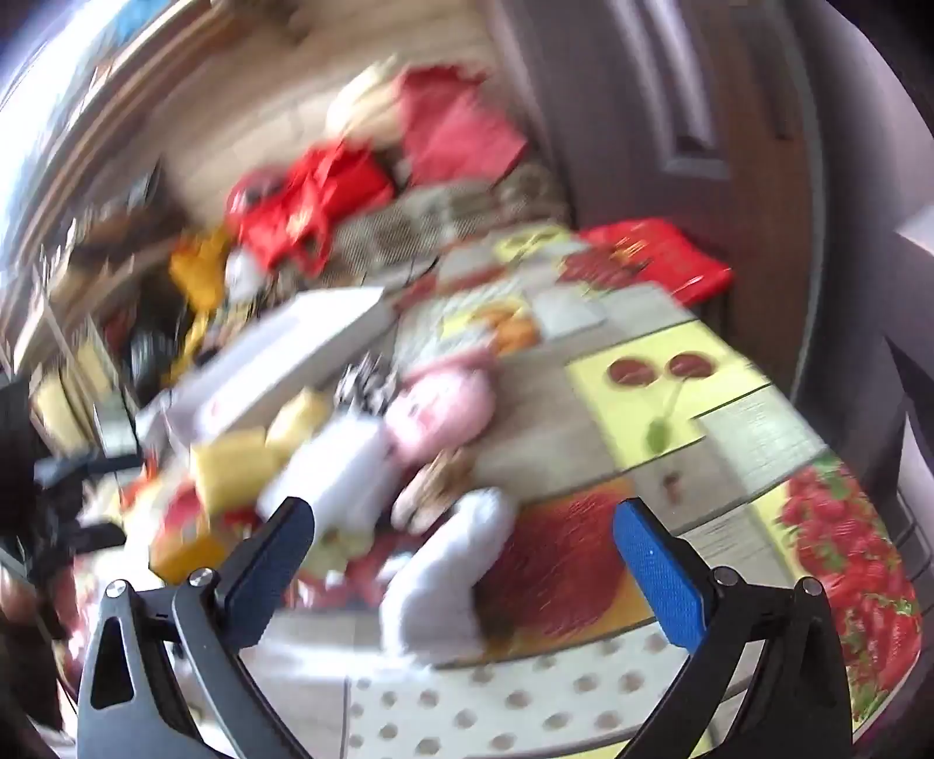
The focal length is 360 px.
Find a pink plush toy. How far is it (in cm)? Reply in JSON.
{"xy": [449, 407], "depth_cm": 21.8}
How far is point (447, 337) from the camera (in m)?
0.378
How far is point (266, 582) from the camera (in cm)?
7.0
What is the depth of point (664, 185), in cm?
57.2
